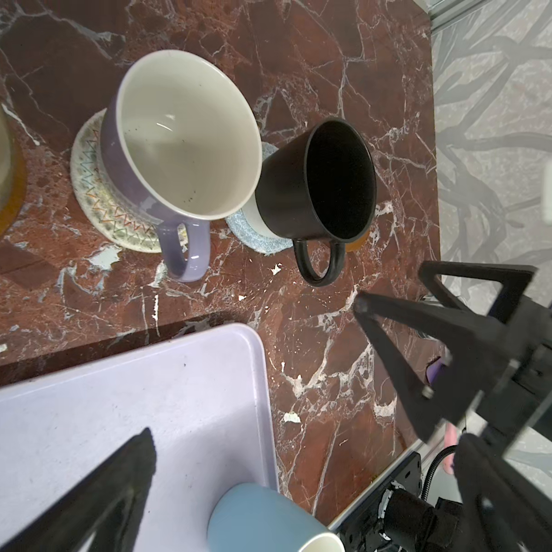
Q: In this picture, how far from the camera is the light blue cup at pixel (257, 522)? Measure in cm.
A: 24.6
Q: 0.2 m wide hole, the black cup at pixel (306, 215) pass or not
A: Yes.
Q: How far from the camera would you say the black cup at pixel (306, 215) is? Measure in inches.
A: 9.0
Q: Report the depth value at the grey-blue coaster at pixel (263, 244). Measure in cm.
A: 31.7
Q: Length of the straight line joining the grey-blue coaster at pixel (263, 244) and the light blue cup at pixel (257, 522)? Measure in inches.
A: 8.9
